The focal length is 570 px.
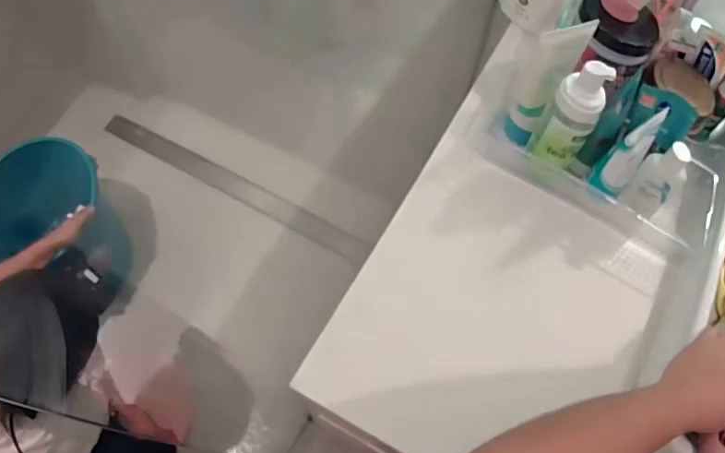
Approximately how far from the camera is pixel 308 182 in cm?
152.8

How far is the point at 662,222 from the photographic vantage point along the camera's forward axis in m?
0.600

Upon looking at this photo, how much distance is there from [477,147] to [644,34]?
0.242 metres

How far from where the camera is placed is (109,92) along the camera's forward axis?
1.654 m

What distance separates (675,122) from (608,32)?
0.123 meters

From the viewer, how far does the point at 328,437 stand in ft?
3.970

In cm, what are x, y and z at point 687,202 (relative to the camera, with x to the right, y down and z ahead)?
(39.2, -4.0, 60.3)

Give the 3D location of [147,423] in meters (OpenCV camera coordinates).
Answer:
(-0.374, 0.339, 0.894)

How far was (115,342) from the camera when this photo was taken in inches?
52.85

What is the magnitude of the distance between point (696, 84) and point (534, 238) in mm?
278

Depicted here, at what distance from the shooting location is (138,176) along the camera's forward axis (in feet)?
5.049

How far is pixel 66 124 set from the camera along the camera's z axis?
1.626 metres

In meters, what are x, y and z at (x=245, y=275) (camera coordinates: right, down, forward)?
(-0.296, 0.122, 1.412)

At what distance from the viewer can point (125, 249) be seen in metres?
1.427

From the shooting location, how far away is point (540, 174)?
577 mm
